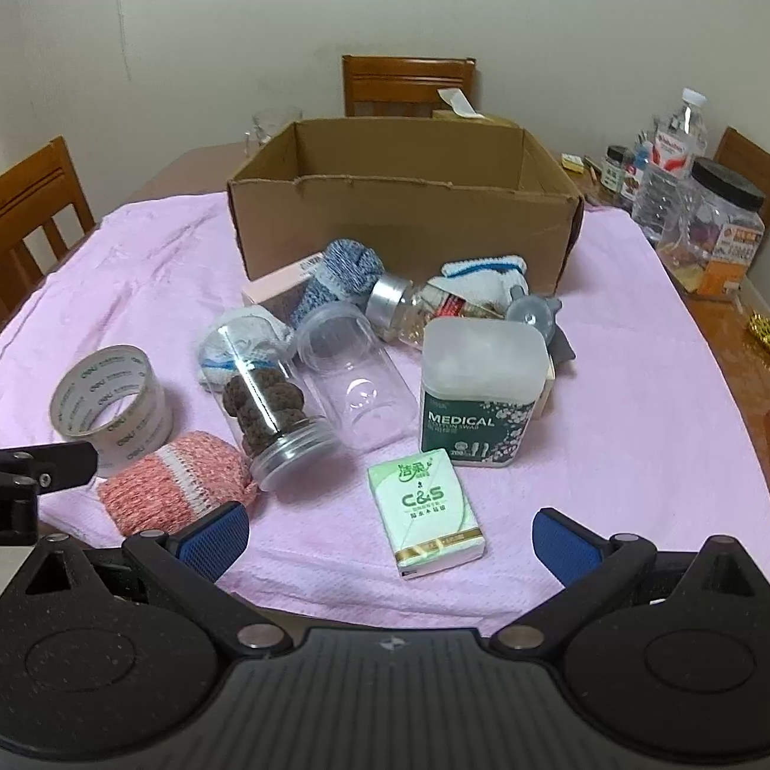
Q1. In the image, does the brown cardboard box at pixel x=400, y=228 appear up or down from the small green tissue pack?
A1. up

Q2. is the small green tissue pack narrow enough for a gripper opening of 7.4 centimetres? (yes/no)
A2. yes

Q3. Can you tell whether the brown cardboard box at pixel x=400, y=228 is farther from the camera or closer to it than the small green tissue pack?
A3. farther

